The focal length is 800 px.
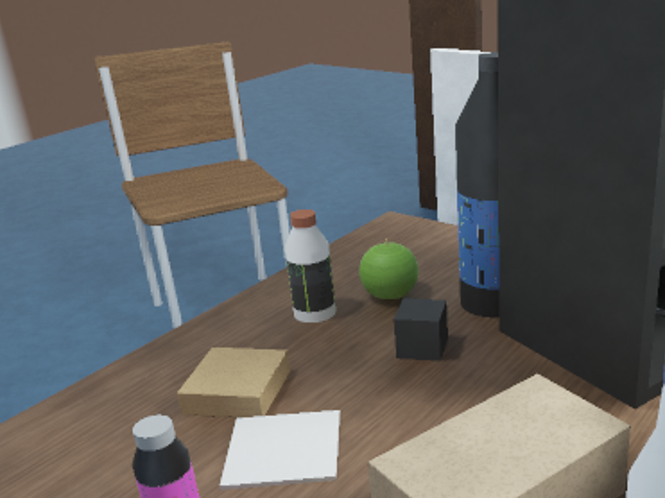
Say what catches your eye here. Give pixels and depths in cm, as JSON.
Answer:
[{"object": "block", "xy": [422, 330], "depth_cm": 88.4}, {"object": "bottle", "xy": [165, 482], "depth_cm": 65.3}]

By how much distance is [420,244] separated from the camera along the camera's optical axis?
120.4 centimetres

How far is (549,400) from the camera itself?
0.676 meters

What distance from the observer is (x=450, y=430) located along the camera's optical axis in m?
0.653

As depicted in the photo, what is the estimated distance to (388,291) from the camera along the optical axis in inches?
39.95

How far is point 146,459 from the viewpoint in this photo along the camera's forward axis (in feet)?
2.133

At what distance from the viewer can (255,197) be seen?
2.512 m

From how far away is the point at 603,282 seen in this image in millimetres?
761

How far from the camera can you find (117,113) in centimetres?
267.0

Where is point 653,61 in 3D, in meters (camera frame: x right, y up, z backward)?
(0.267, 0.157, -0.643)

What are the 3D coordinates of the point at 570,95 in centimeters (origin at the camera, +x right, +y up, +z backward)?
(22.5, 14.4, -73.7)
